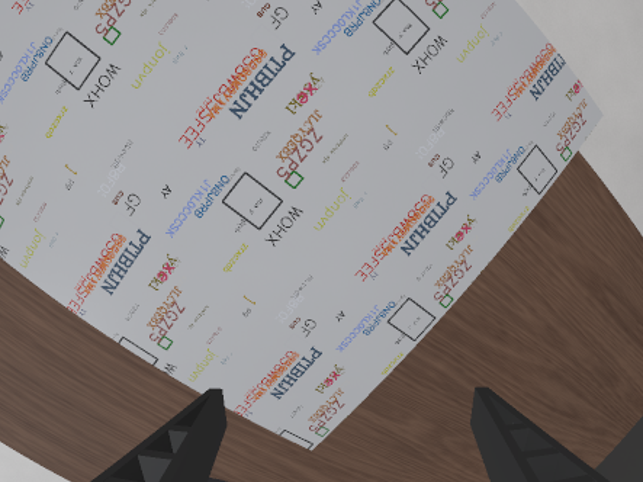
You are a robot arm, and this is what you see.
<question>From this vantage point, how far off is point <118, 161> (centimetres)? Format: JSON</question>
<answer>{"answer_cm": 15.3}</answer>
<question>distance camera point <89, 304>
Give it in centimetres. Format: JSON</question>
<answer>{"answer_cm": 16.8}</answer>
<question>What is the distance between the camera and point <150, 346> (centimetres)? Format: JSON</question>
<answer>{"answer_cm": 17.7}</answer>
